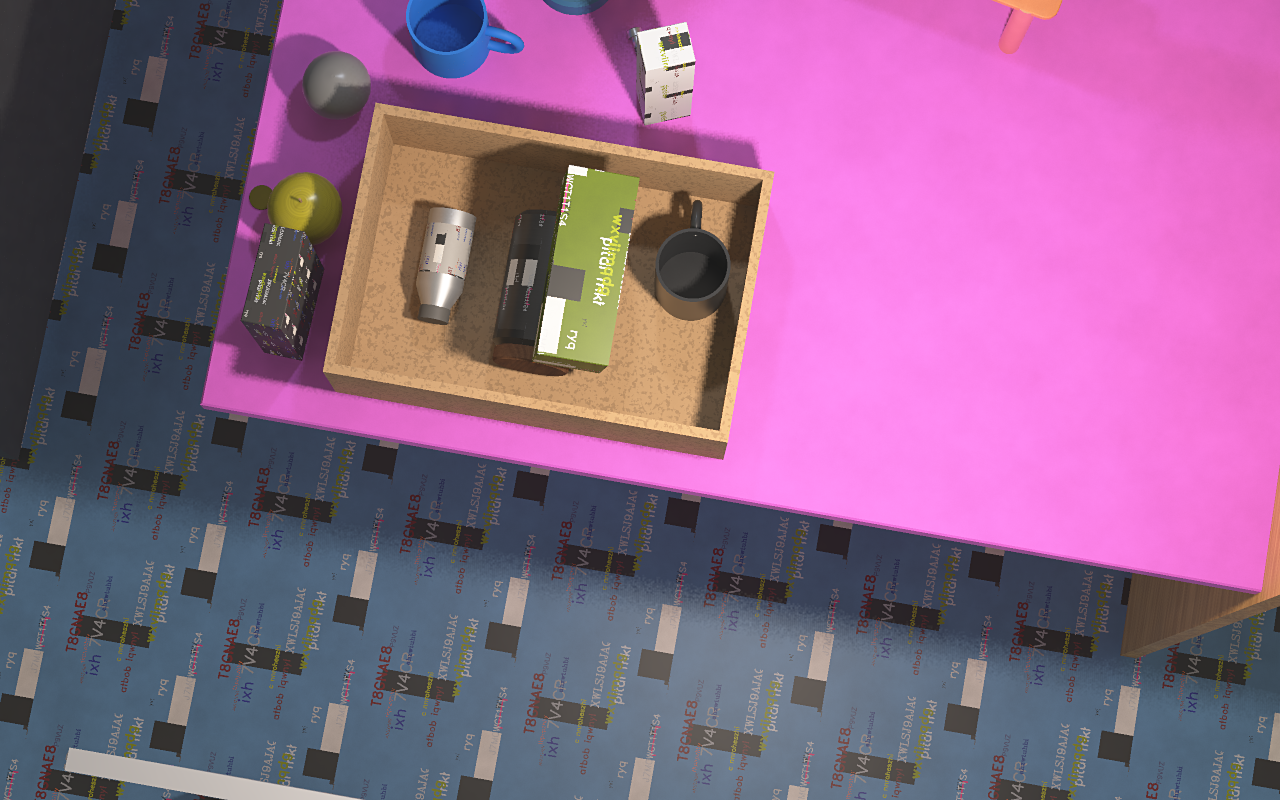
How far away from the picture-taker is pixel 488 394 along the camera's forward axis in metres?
2.625

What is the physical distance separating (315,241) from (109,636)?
94.2 cm

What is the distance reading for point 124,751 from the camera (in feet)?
11.372

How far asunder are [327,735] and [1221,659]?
3.608ft

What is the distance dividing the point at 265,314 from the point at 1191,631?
111.2 cm

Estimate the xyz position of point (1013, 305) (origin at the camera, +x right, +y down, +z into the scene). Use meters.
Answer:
(0.363, -0.092, 2.763)

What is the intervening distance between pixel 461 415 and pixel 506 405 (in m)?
0.120

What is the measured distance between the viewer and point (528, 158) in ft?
8.992

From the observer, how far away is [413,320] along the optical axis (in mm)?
2755

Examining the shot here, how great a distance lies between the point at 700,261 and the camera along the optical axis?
9.058ft

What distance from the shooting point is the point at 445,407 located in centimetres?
271.8

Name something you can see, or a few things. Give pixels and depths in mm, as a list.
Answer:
- ball (336, 85): 2726 mm
- box (283, 292): 2586 mm

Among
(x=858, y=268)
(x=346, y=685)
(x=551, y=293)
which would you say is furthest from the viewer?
(x=346, y=685)

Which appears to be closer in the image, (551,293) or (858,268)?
(551,293)

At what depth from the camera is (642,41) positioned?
2594 millimetres

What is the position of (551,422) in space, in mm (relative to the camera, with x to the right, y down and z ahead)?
(-84, 21, 2692)

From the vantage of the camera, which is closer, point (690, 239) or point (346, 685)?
point (690, 239)

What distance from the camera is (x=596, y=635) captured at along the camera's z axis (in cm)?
349.1
